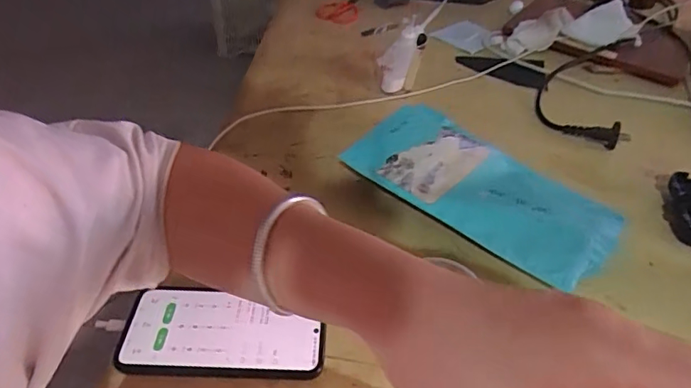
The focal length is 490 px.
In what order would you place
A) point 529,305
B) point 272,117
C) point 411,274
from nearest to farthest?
point 529,305 < point 411,274 < point 272,117

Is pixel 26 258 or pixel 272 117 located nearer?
pixel 26 258

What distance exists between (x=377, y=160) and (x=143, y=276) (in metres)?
0.249

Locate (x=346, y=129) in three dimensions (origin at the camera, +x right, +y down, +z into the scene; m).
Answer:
(0.001, -0.077, 0.583)

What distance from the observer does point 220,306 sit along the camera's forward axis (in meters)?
0.406

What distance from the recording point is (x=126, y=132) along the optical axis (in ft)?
0.992

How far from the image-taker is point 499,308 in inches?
6.91

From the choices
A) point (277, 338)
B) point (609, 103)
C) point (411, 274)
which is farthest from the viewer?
point (609, 103)

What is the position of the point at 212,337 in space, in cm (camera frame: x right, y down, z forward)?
(-10.5, 11.4, 38.7)

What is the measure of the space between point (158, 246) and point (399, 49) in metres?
0.404

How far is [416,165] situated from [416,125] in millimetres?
69

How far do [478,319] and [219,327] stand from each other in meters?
0.270

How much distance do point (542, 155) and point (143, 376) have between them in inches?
20.05

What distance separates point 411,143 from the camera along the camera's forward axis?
20.38 inches

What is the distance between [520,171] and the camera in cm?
55.2

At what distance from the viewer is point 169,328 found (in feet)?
1.287

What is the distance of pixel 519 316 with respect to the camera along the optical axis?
0.170 meters

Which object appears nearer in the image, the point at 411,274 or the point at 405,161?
the point at 411,274

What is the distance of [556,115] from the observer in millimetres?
704

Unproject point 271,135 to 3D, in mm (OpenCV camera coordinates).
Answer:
(-100, -79, 657)

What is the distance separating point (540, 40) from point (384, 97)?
0.306 meters

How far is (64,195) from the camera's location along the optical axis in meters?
0.244

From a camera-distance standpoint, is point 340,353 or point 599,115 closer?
point 340,353
